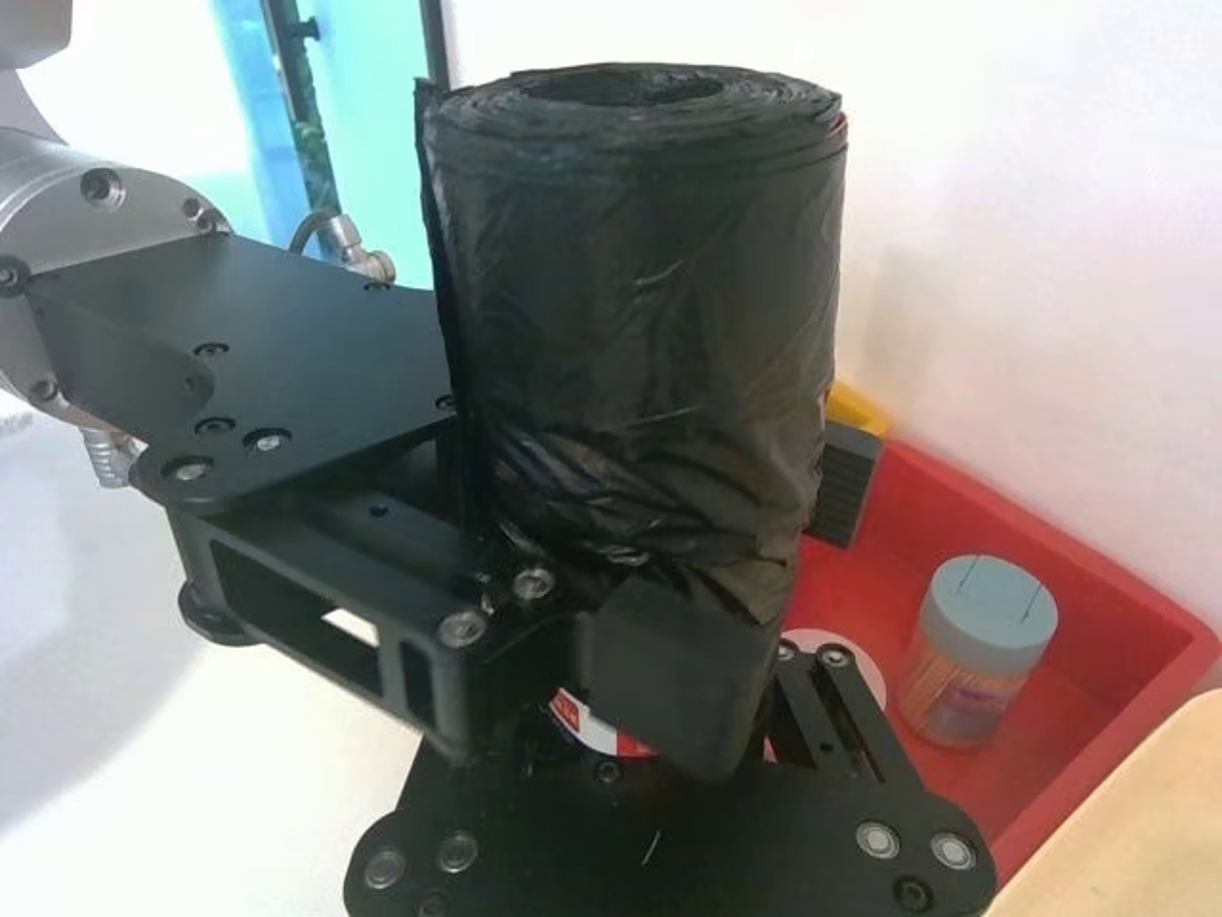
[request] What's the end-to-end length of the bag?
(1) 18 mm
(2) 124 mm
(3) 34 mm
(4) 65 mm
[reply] 4
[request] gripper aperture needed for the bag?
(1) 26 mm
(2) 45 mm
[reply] 2
